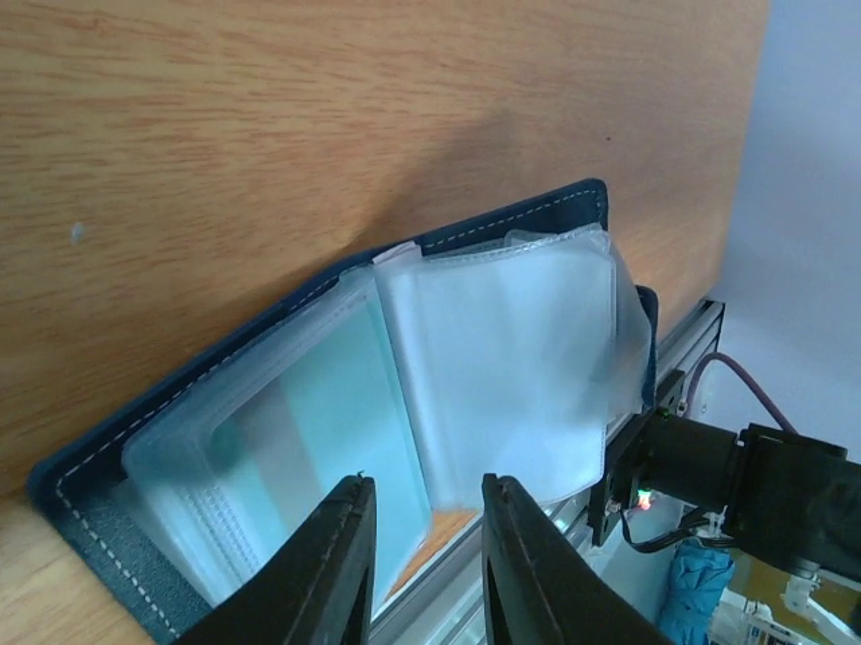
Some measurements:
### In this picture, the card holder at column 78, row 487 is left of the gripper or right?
left

